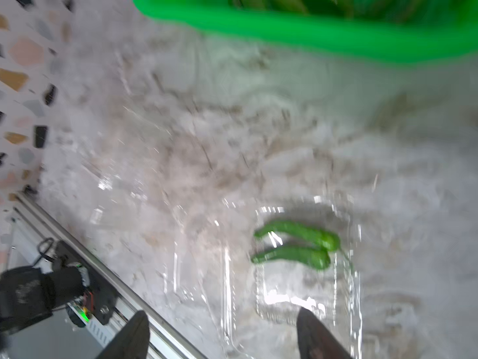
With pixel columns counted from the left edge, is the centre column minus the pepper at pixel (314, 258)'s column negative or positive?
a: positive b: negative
b
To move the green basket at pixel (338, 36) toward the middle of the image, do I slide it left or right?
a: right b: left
b
